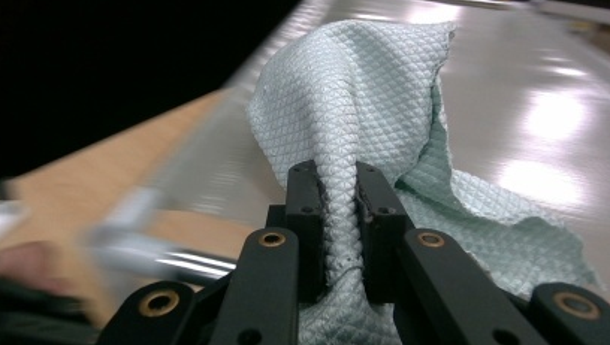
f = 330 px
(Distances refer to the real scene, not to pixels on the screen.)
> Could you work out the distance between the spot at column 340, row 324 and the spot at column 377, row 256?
It comes to 2 centimeters.
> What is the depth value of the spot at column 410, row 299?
The camera is 7 centimeters from the spot at column 410, row 299.
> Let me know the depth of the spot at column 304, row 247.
Depth: 8 centimeters.
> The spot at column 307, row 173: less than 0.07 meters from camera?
no
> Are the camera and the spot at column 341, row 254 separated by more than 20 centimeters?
no
